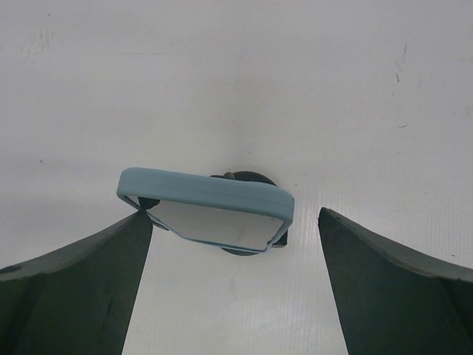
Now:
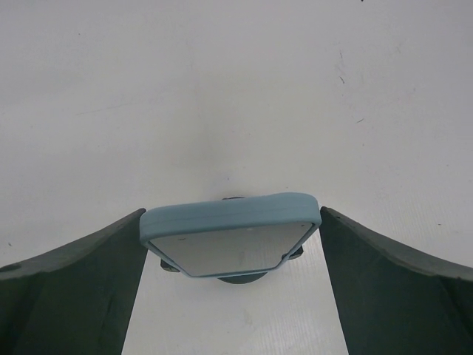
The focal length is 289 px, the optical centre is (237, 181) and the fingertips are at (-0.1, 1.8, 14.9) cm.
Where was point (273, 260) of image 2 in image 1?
[261, 244]
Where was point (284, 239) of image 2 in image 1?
[263, 227]
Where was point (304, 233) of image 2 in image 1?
[279, 227]
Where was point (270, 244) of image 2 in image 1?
[251, 228]
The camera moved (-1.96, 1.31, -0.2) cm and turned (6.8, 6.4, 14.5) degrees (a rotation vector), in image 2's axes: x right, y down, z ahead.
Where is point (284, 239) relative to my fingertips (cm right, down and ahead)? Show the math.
Same point in image 1: (263, 227)
Lens distortion: small
Corrected for the turn = (263, 227) rotated by (-6.8, -6.4, -14.5) degrees = (246, 258)
Parallax in x = 246 - 284 = -38 px
Pixels from centre = 246 - 237 = 9 px
Depth = (focal length · move right - pixels from centre · move ahead) / parallax = (289 · (-1.96) - 9 · (-0.2)) / (-38) = (-566.44 - (-1.8)) / (-38) = -564.64 / (-38) = 14.9 cm
Right of the camera = (x - centre x) · depth / focal length = (284 - 237) · 14.9 / 289 = 2.4 cm
Down from the camera = (y - centre y) · depth / focal length = (239 - 181) · 14.9 / 289 = 3.0 cm
From the fingertips = (right, down, depth) - fingertips = (2.4, 3.0, 14.9) - (-0.1, 1.8, 14.9) = (2.5, 1.2, 0.0) cm
Between the fingers? maybe
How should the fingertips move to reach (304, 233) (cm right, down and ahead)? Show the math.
Same point in image 1: (279, 227)
Lens distortion: small
Corrected for the turn = (279, 227) rotated by (-6.8, -6.4, -14.5) degrees = (262, 254)
Parallax in x = 262 - 304 = -42 px
Pixels from centre = 262 - 237 = 25 px
Depth = (focal length · move right - pixels from centre · move ahead) / parallax = (289 · (-1.96) - 25 · (-0.2)) / (-42) = (-566.44 - (-5)) / (-42) = -561.44 / (-42) = 13.4 cm
Right of the camera = (x - centre x) · depth / focal length = (304 - 237) · 13.4 / 289 = 3.1 cm
Down from the camera = (y - centre y) · depth / focal length = (233 - 181) · 13.4 / 289 = 2.4 cm
From the fingertips = (right, down, depth) - fingertips = (3.1, 2.4, 13.4) - (-0.1, 1.8, 14.9) = (3.2, 0.6, -1.5) cm
Between the fingers? maybe
